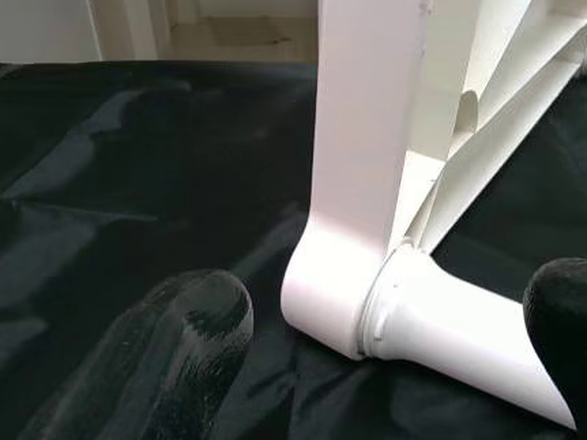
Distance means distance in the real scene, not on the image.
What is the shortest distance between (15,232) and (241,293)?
0.692 ft

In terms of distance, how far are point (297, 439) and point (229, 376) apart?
8.5cm

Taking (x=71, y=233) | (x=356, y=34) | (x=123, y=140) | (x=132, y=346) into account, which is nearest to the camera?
(x=132, y=346)

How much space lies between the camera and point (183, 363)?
2.82 inches

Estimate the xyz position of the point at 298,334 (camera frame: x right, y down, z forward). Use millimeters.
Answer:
(2, 42, 202)

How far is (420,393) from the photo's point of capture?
17.9 cm

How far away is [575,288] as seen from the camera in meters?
0.083

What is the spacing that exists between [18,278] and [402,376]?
0.523ft

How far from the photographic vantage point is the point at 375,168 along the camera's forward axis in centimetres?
16.8

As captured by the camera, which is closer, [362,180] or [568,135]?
[362,180]

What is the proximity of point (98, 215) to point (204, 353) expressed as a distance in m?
0.220

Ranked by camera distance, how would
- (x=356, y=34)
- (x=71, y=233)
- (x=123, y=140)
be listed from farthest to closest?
1. (x=123, y=140)
2. (x=71, y=233)
3. (x=356, y=34)

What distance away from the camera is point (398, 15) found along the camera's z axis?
14.3 centimetres

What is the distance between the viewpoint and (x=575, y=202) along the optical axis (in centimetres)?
29.1

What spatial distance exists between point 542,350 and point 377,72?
9.0cm

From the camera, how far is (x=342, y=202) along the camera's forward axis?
0.179 meters

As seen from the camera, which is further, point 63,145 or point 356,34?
point 63,145

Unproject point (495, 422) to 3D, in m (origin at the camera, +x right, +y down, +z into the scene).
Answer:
(0.064, 0.064, 0.168)

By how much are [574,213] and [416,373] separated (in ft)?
0.500

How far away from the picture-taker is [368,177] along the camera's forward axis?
170mm

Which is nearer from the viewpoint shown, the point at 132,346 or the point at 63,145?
the point at 132,346

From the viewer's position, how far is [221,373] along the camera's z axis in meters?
0.086

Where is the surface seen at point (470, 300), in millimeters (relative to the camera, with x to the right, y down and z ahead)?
(54, 25, 166)
